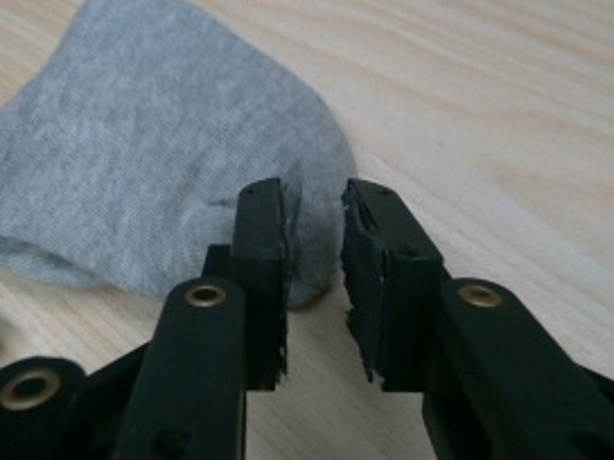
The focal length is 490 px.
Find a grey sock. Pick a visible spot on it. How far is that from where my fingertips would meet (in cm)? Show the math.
Where the fingertips would meet: pixel (308, 217), depth ≈ 11.2 cm
Grey sock: pixel (159, 116), depth ≈ 12.0 cm
Forward = object depth - fingertip depth = 12.0 - 11.2 = 0.8 cm
Right of the fingertips ≈ -3.6 cm
Down from the fingertips ≈ -2.4 cm
Total distance = sqrt(forward^2 + right^2 + down^2) = sqrt(0.8^2 + (-3.6)^2 + (-2.4)^2) = 4.4 cm
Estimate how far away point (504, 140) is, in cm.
13.3
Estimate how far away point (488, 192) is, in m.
0.126
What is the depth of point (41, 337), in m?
0.119
